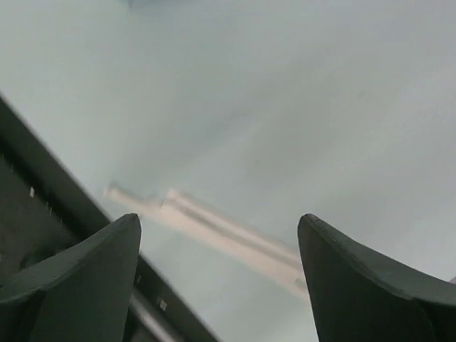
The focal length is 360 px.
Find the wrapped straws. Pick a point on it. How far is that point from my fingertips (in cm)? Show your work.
Where the fingertips would meet: at (218, 218), depth ≈ 14.9 cm
Wrapped straws: at (254, 254), depth ≈ 41.9 cm
Ahead = object depth − fingertip depth = 41.9 − 14.9 = 27.0 cm
Right of the fingertips ≈ 4.0 cm
Down from the fingertips ≈ 7.2 cm
Distance = √(ahead² + right² + down²) = √(27.0² + 4.0² + 7.2²) = 28.2 cm
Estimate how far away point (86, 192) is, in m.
0.396
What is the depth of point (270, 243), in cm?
41.8
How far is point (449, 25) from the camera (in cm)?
38.6
